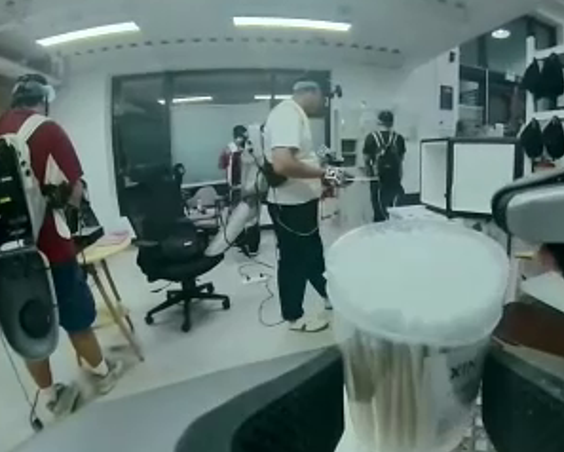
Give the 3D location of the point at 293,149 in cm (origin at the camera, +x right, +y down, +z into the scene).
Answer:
(4.6, -39.7, 150.8)

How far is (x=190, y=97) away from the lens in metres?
4.67

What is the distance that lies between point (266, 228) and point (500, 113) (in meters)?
5.34

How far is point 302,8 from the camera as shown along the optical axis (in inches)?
117.13

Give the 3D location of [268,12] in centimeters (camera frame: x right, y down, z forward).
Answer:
(-35.5, -252.7, 313.7)

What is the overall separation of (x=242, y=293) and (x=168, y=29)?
11.518 feet

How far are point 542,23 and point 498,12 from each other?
4970mm

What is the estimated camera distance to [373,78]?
14.639ft

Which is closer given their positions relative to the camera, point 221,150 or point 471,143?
point 471,143

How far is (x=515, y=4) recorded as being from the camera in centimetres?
185.2

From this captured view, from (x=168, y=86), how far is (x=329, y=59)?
263.4 cm

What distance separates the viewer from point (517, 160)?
108.9 cm

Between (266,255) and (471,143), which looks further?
(266,255)

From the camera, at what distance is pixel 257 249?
12.430 feet

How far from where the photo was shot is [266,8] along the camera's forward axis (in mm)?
3048

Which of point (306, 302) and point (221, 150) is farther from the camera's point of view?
point (221, 150)

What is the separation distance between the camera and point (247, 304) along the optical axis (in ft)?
8.13

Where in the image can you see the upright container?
(409, 380)
